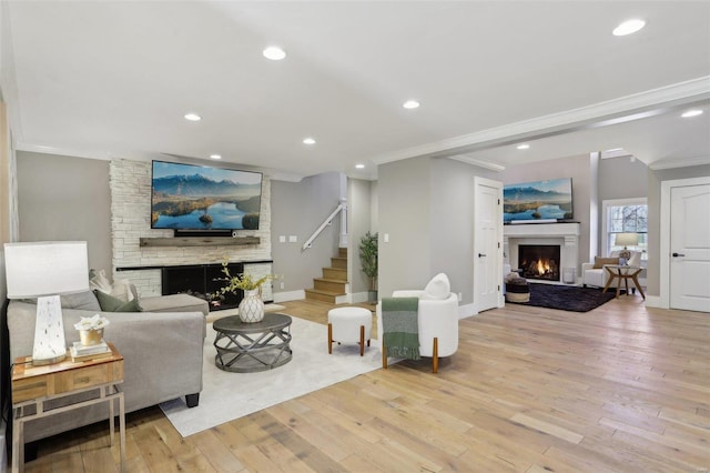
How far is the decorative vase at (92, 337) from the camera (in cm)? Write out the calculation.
Opposite edges: (79, 336), (103, 336)
Actual size ≈ 12.8 cm
Size in the image = 103 − 79 = 24 px
Focal length ≈ 370 px
Depth = focal length × actual size ÷ size in the image = 370 × 12.8 ÷ 24 = 197.3 cm
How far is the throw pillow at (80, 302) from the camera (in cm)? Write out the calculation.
Opposite edges: (60, 300), (97, 300)
Actual size ≈ 25.0 cm
Size in the image = 97 − 60 = 37 px
Depth = focal length × actual size ÷ size in the image = 370 × 25.0 ÷ 37 = 250.0 cm
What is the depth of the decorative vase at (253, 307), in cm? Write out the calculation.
Opposite edges: (252, 289), (252, 323)
Actual size ≈ 31.6 cm
Size in the image = 323 − 289 = 34 px
Depth = focal length × actual size ÷ size in the image = 370 × 31.6 ÷ 34 = 343.9 cm
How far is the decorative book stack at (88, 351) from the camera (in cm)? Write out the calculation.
Opposite edges: (69, 351), (111, 350)
Actual size ≈ 22.0 cm
Size in the image = √((111 − 69)² + (351 − 350)²) = 42 px
Depth = focal length × actual size ÷ size in the image = 370 × 22.0 ÷ 42 = 193.8 cm
